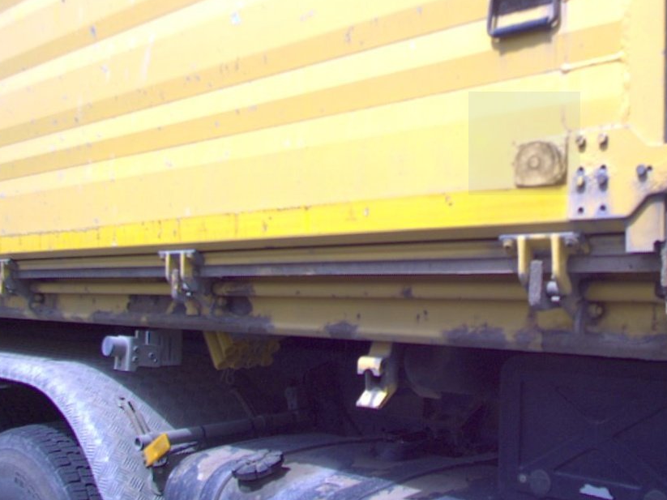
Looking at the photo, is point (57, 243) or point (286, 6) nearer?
point (286, 6)

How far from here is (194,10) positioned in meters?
1.58

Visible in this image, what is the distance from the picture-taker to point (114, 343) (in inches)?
117

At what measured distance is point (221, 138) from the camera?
197 cm

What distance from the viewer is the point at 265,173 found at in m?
1.95

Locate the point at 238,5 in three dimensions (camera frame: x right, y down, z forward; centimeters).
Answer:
(-17, -44, 155)

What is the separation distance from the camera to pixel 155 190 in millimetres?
2127

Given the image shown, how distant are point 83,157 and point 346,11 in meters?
0.68

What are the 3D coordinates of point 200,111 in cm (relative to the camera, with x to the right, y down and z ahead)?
(-31, -32, 198)

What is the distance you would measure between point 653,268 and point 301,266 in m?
0.66

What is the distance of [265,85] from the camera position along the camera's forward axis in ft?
6.37

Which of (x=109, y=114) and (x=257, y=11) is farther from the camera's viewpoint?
(x=109, y=114)

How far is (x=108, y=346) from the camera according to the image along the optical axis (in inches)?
112

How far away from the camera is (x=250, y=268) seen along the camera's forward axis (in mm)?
1578

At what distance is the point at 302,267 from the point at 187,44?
476 millimetres

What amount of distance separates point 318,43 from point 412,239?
2.05 ft

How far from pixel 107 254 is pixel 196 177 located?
2.04ft

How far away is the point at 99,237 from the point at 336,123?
0.66 metres

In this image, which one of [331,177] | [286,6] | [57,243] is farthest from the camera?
[57,243]

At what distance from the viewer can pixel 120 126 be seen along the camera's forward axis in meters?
1.72

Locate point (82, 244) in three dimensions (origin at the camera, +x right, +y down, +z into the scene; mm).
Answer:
(-736, -14, 2485)

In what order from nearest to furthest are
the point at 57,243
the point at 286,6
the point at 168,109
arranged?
the point at 286,6, the point at 168,109, the point at 57,243

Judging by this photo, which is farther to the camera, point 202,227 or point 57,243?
point 57,243
